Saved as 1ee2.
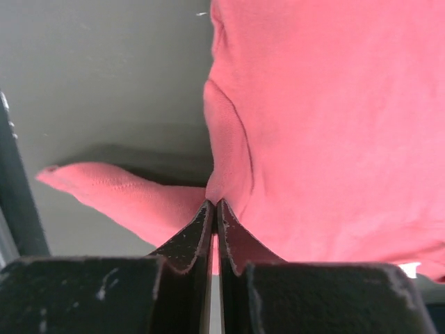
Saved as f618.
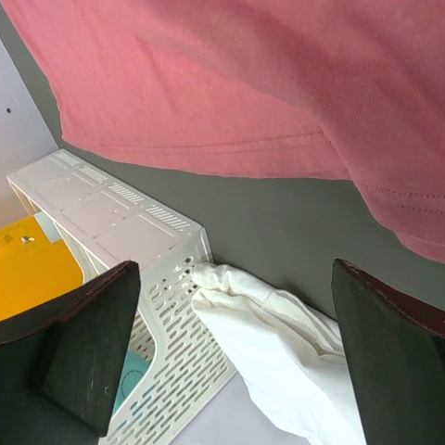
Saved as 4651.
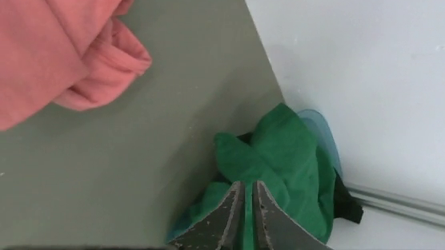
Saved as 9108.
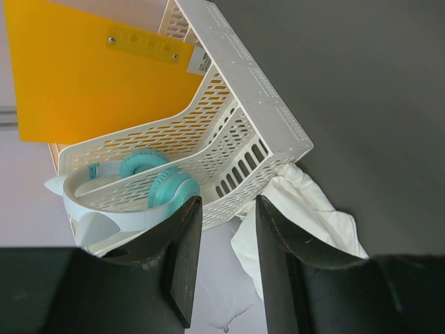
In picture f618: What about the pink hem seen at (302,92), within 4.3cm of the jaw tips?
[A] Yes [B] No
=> [B]
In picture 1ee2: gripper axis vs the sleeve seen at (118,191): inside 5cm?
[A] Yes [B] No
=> [B]
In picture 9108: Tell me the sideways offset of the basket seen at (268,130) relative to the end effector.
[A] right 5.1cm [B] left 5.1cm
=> [A]
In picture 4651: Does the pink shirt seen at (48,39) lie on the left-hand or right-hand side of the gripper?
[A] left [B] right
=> [A]
